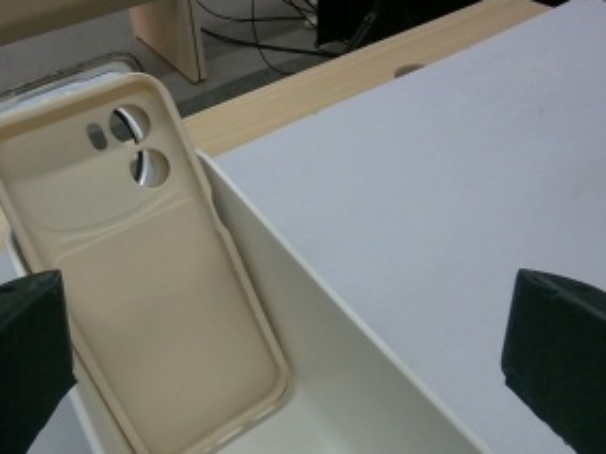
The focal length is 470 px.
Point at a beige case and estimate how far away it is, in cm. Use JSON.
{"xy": [103, 195], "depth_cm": 20.5}
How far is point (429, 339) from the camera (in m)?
0.258
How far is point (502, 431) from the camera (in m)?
0.223
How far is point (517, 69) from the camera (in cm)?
44.5
